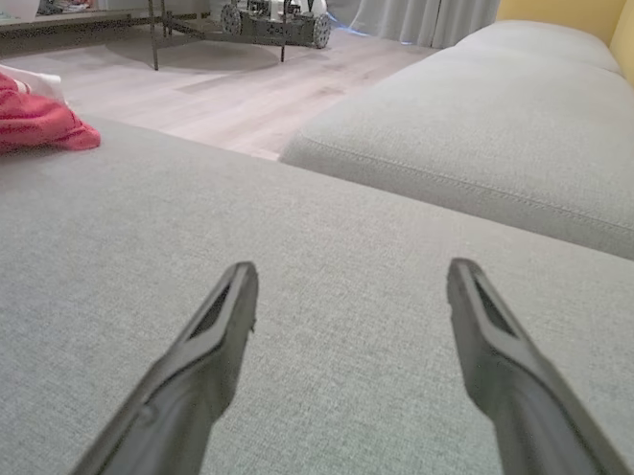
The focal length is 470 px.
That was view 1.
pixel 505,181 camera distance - 53.8 cm
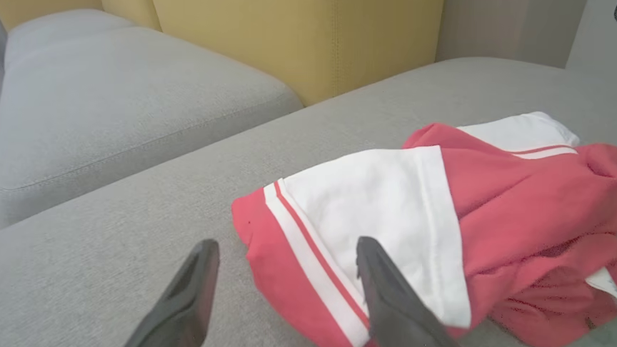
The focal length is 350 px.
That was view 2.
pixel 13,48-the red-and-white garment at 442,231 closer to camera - the red-and-white garment at 442,231
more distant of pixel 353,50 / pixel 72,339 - pixel 353,50
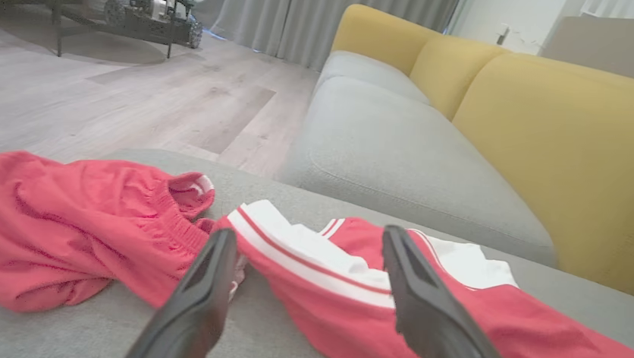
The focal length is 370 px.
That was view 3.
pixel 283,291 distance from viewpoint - 27.3 cm
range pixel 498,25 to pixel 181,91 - 189.8 cm
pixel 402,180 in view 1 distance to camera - 57.4 cm
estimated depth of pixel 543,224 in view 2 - 19.7 cm
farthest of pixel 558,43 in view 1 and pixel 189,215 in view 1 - pixel 558,43 in view 1
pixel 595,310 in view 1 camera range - 28.8 cm
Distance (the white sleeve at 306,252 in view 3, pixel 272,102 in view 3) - 194.9 cm
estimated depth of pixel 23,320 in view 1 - 24.4 cm
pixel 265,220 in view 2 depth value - 21.3 cm
